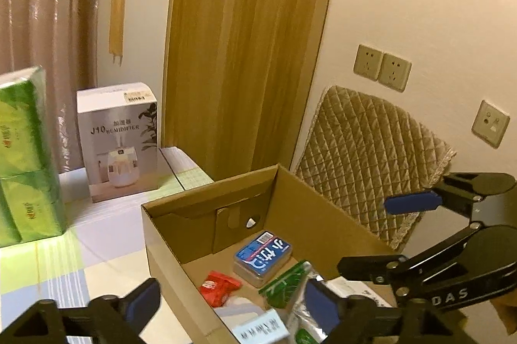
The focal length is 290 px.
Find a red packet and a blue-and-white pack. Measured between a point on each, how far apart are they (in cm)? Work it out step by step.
Red packet: at (218, 285), depth ≈ 37.1 cm
Blue-and-white pack: at (257, 261), depth ≈ 39.5 cm
Offset across the image ≈ 6.0 cm
Depth offset = 39.5 - 37.1 = 2.4 cm
Straight-line distance = sqrt(offset across the image^2 + depth offset^2) = sqrt(6.0^2 + 2.4^2) = 6.5 cm
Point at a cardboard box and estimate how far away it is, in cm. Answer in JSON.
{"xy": [118, 118], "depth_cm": 41.9}
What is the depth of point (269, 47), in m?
0.670
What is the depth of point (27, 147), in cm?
30.6
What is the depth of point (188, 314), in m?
0.287
